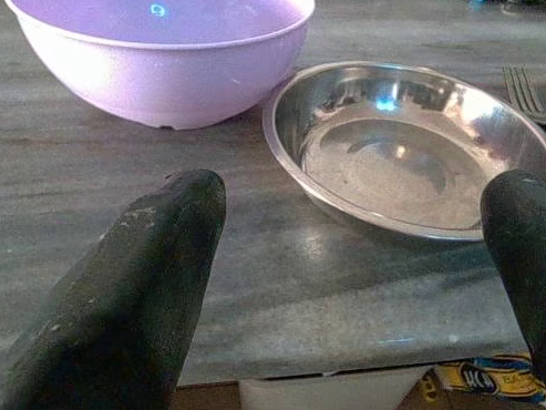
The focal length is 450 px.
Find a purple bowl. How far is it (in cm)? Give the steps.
Location: (183, 60)
Opposite edges: (22, 29), (301, 47)
Span in pixels = sqrt((301 - 22)**2 + (47 - 29)**2) = 280 px
True span ~ 11.6 cm
Depth = focal length * true span / span in pixels = 450 * 11.6 / 280 = 18.6 cm
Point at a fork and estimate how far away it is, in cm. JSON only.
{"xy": [519, 88], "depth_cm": 32.8}
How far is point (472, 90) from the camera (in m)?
0.25
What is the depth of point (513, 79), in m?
0.34
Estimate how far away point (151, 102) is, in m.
0.19
